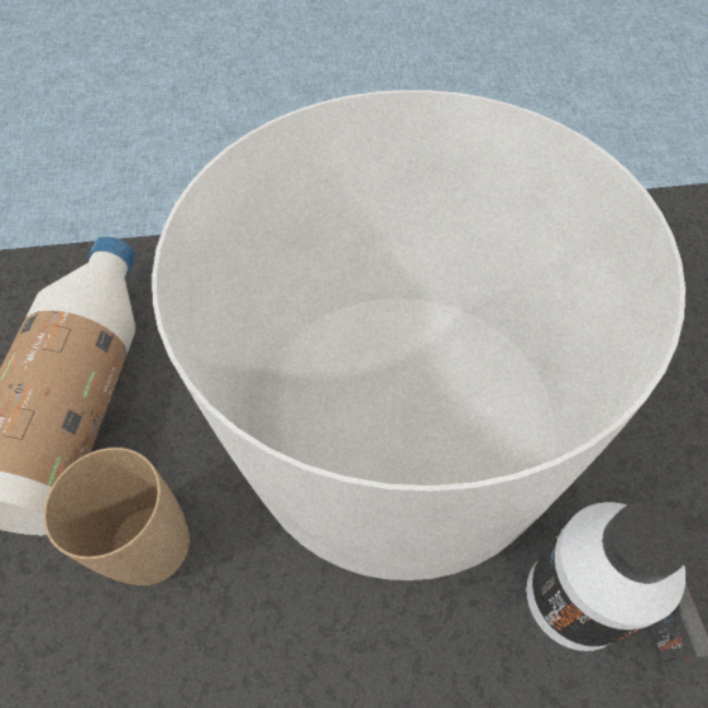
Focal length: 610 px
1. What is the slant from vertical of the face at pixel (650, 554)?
90 deg
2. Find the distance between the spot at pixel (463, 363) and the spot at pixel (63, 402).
0.256 meters
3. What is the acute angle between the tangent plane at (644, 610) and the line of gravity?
33 deg
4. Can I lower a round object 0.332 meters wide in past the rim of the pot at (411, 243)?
No
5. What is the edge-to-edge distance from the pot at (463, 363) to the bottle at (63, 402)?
0.082 meters
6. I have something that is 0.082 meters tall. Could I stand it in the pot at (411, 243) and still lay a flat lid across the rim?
Yes
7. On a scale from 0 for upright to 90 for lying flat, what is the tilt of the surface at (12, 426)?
79 deg
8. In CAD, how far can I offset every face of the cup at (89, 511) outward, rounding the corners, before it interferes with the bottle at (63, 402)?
0.017 meters
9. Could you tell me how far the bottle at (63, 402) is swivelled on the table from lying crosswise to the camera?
84 deg
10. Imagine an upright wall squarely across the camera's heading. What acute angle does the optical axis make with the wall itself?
34 deg
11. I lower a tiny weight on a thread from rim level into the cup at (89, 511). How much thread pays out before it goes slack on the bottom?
0.074 meters
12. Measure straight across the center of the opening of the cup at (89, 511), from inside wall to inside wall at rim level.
0.054 meters
